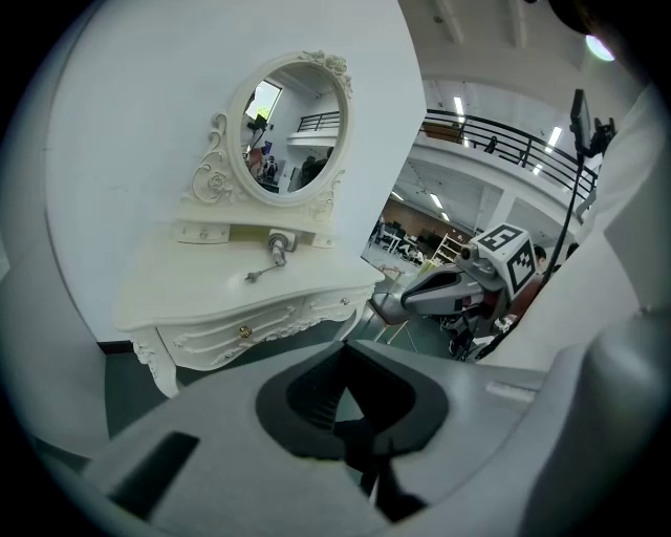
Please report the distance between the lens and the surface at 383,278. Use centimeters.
81.3
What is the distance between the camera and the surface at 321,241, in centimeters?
79.5
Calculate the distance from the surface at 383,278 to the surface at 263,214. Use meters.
0.655
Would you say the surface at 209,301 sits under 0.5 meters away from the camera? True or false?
true
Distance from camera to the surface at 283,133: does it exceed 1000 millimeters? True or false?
false
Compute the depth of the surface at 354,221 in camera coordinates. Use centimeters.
107.9
